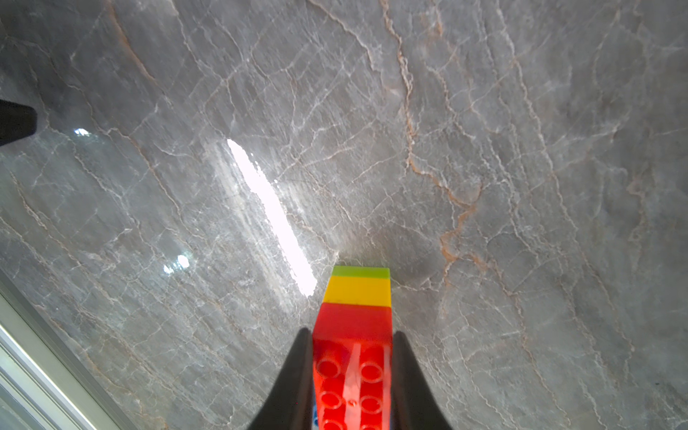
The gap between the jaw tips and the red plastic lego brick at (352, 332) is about 0.2 in.
